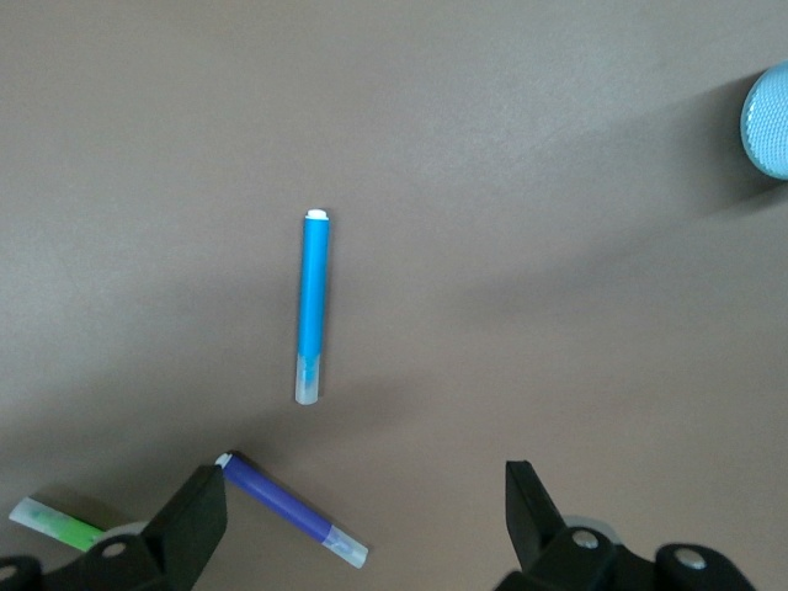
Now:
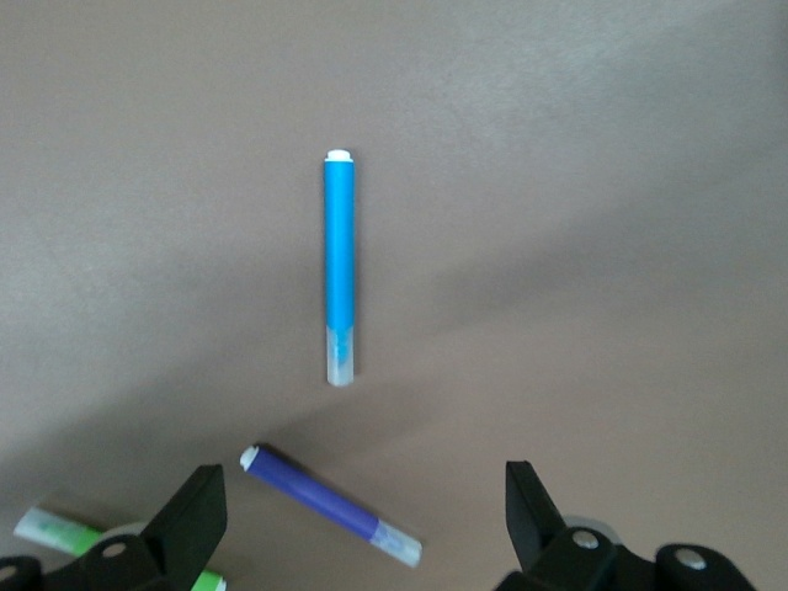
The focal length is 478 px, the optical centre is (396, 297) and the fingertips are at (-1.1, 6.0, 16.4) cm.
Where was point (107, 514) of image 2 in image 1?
[90, 505]
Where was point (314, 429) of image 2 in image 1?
[280, 439]
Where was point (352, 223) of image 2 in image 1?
[325, 269]
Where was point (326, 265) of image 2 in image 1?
[300, 302]
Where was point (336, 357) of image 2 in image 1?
[304, 380]
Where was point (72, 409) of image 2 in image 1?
[71, 410]
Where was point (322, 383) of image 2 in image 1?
[290, 401]
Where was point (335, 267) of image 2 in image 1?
[307, 305]
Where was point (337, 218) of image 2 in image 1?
[312, 265]
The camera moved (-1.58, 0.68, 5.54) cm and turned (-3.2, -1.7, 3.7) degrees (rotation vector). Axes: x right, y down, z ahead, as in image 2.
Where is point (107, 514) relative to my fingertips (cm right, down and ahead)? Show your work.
Match in image 1: (90, 505)
Lens distortion: small
Corrected for the turn = (90, 505) rotated by (3.2, 1.7, -3.7) degrees = (129, 489)
Parallax in y = 489 - 514 = -25 px
Pixels from centre = 489 - 297 = 192 px
Depth = (focal length * move down - pixels from centre * move ahead) / parallax = (478 * 0.68 - 192 * 5.54) / (-25) = (325.04 - 1063.68) / (-25) = -738.64 / (-25) = 29.5 cm
Right of the camera ≈ -18.1 cm
Down from the camera ≈ 13.5 cm
From the fingertips = (right, down, depth) - fingertips = (-18.1, 13.5, 29.5) - (-1.1, 6.0, 16.4) = (-17.0, 7.5, 13.1) cm
Would closing now pinch that exact spot? no
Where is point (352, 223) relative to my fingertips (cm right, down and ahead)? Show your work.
Match in image 1: (325, 269)
Lens distortion: small
Corrected for the turn = (325, 269) rotated by (3.2, 1.7, -3.7) degrees = (337, 246)
Parallax in y = 246 - 223 = 23 px
Pixels from centre = 246 - 297 = -51 px
Depth = (focal length * move down - pixels from centre * move ahead) / parallax = (478 * 0.68 - (-51) * 5.54) / 23 = (325.04 - (-282.54)) / 23 = 607.58 / 23 = 26.4 cm
Right of the camera = (x - centre x) * depth / focal length = (352 - 396) * 26.4 / 478 = -2.4 cm
Down from the camera = (y - centre y) * depth / focal length = (223 - 297) * 26.4 / 478 = -4.1 cm
From the fingertips = (right, down, depth) - fingertips = (-2.4, -4.1, 26.4) - (-1.1, 6.0, 16.4) = (-1.3, -10.1, 10.0) cm
Would closing now pinch that exact spot? no
